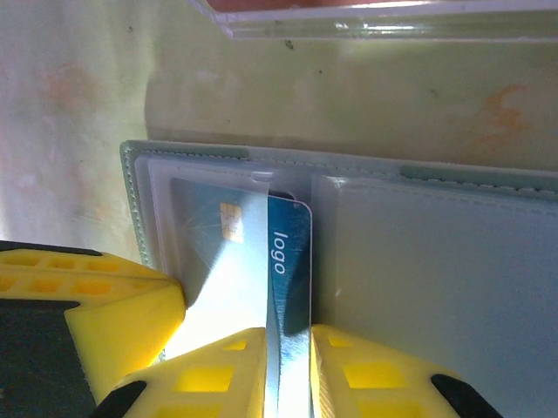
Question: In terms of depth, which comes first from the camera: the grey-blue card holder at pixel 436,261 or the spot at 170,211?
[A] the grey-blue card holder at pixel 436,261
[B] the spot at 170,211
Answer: [A] the grey-blue card holder at pixel 436,261

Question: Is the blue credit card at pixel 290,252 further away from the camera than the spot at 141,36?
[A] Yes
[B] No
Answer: [B] No

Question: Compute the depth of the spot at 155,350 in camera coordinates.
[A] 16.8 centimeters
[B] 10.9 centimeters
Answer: [B] 10.9 centimeters

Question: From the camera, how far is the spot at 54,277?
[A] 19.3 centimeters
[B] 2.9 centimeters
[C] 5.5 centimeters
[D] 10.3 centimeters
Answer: [D] 10.3 centimeters

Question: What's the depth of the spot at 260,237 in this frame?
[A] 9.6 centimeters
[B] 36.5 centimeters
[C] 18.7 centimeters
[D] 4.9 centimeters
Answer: [A] 9.6 centimeters

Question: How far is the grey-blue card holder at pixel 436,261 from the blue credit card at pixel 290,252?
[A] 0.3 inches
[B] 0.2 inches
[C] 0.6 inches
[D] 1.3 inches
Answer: [D] 1.3 inches

